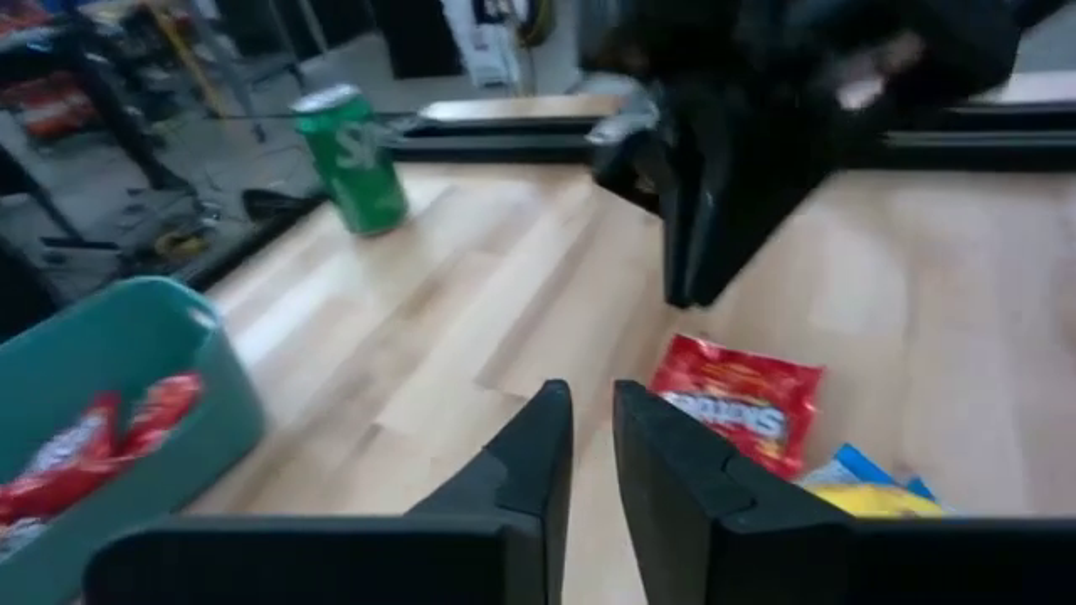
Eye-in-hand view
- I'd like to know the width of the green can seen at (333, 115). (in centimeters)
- 5.8 cm.
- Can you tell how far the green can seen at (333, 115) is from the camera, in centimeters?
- 43.9 cm.
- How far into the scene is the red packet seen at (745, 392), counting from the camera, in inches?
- 10.8 in.
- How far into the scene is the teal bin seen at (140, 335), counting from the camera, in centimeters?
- 36.7 cm.
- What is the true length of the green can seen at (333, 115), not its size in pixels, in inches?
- 5.0 in.
